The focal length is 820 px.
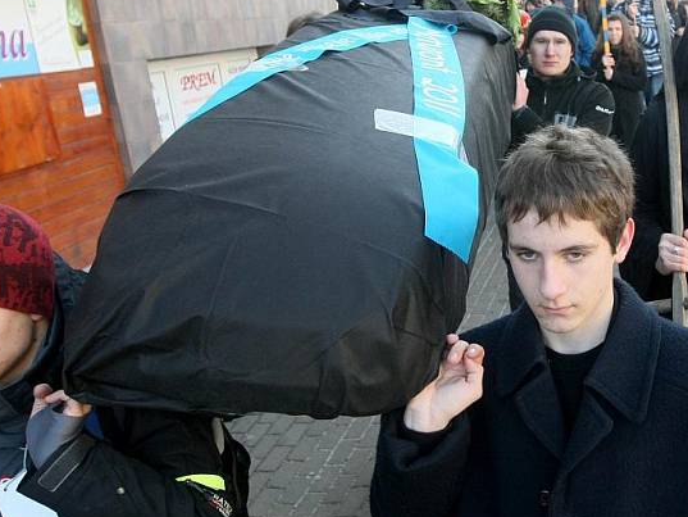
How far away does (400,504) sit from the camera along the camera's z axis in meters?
1.59

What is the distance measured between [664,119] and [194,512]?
6.75ft

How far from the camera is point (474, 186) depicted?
1561mm

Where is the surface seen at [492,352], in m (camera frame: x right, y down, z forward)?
(0.30, 0.19, 1.66)

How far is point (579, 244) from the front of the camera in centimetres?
153

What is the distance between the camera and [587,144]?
5.28 feet

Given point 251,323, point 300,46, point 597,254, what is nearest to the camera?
point 251,323

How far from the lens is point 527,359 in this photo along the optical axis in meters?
1.57

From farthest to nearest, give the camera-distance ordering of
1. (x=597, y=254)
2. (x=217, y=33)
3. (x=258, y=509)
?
(x=217, y=33), (x=258, y=509), (x=597, y=254)

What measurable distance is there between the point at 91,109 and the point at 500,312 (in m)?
4.03

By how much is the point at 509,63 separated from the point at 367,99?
168 cm

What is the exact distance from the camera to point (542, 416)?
1.53 metres

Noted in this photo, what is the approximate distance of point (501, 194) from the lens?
1.62 m

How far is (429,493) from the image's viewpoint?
5.08 feet

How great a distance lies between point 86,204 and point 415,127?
6.09 metres

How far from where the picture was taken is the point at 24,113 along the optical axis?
253 inches

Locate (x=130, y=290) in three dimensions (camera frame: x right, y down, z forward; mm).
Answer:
(-356, 53, 1382)

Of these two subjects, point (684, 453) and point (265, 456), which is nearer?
point (684, 453)

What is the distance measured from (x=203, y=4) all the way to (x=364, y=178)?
841 cm

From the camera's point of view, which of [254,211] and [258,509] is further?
[258,509]

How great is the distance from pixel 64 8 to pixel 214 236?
20.7 ft

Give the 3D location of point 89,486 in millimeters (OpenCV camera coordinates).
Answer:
(-456, 408, 1497)

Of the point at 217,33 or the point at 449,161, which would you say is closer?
the point at 449,161
